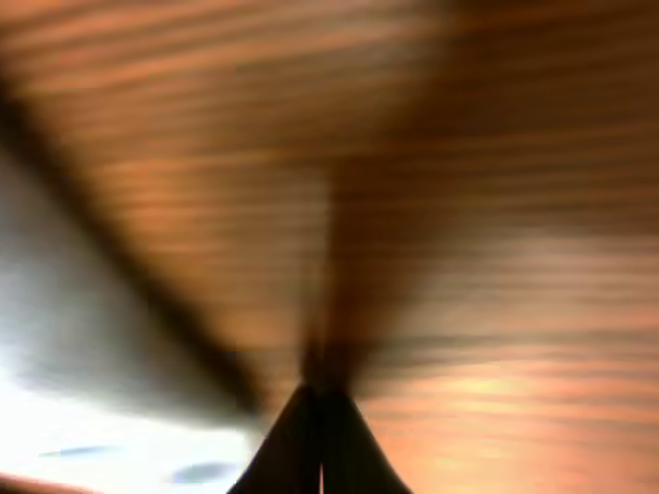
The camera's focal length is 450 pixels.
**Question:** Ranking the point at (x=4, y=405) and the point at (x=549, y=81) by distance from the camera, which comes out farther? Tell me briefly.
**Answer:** the point at (x=4, y=405)

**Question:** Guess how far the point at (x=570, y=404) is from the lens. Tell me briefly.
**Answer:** Approximately 7.9 centimeters.

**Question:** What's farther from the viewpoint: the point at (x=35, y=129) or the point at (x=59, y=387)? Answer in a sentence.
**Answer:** The point at (x=59, y=387) is the more distant one.

